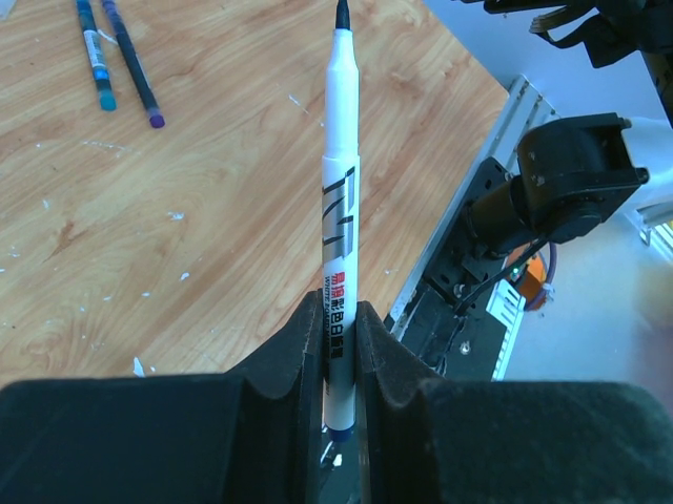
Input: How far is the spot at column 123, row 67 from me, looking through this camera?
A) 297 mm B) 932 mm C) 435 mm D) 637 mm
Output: A
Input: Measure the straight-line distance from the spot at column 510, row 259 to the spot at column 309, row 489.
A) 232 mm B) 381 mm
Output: B
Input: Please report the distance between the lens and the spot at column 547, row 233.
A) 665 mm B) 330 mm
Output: B
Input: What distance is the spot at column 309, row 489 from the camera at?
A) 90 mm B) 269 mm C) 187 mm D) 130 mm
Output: A
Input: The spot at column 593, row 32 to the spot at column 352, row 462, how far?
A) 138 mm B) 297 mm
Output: B
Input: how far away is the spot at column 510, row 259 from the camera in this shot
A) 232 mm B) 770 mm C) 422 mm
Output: C
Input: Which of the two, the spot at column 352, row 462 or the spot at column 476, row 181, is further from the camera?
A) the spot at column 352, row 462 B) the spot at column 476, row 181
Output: B
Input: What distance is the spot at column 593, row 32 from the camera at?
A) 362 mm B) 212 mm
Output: B
